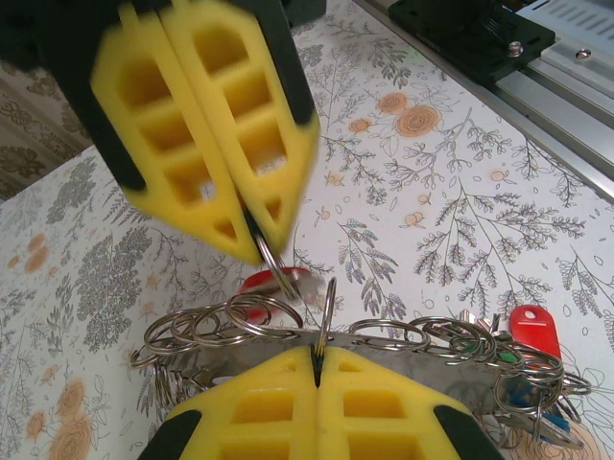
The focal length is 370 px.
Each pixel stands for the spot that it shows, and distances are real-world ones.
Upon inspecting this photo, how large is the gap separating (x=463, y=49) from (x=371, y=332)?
0.28 meters

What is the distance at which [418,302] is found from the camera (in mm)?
245

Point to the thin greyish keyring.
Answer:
(277, 334)

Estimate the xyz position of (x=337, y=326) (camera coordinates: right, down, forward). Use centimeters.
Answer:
(1.9, 6.6, 25.9)

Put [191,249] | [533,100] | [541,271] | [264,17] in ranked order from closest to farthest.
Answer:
[264,17]
[541,271]
[533,100]
[191,249]

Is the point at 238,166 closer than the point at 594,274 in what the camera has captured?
Yes

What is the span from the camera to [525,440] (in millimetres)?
184

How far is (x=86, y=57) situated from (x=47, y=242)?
1.712 feet

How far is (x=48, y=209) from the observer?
0.55 meters

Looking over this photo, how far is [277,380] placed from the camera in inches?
2.91

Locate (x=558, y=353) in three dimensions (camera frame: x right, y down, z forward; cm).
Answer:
(13.0, 6.4, 19.3)

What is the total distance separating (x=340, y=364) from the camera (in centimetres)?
8.2

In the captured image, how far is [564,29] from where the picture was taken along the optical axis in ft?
1.06

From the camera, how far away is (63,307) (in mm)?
404

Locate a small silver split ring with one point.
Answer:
(326, 311)

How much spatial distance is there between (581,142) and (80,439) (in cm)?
44.3

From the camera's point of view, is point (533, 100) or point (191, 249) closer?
point (533, 100)

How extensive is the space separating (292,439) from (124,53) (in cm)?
8.2

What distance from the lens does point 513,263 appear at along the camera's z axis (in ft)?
0.77
